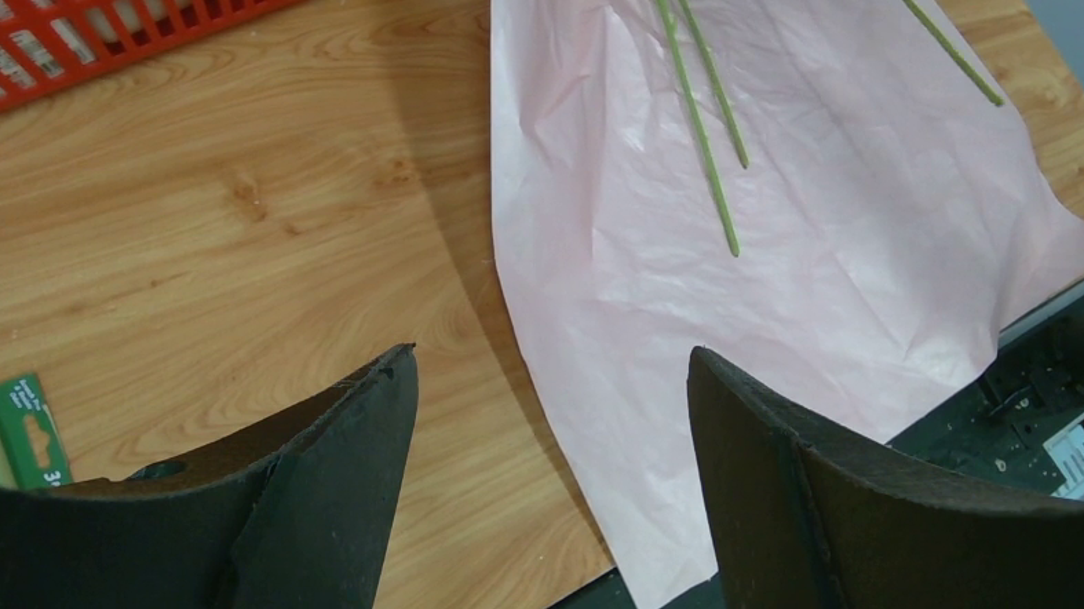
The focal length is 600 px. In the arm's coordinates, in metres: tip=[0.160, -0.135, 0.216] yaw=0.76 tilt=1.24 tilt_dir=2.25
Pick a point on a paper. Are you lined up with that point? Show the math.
Paper: at (912, 239)
Going straight down, the gripper lands at: (461, 434)
Error right in the picture ≈ 0.340 m
Error up in the picture ≈ 0.159 m
Picture right, in the arm's axes = (cos(yaw), sin(yaw)) = (cos(0.76), sin(0.76)) = (0.725, 0.689)
Picture up, in the arm's axes = (-sin(yaw), cos(yaw)) = (-0.689, 0.725)
Move = error right × picture right + error up × picture up = 0.340 × (0.725, 0.689) + 0.159 × (-0.689, 0.725) = (0.137, 0.350) m
Goal = tip + move = (0.160, -0.135) + (0.137, 0.350) = (0.297, 0.215) m
Distance to move = √(0.137² + 0.350²) = 0.376 m
Lined up (within 0.02 m)? 0.376 ≥ 0.02, so no
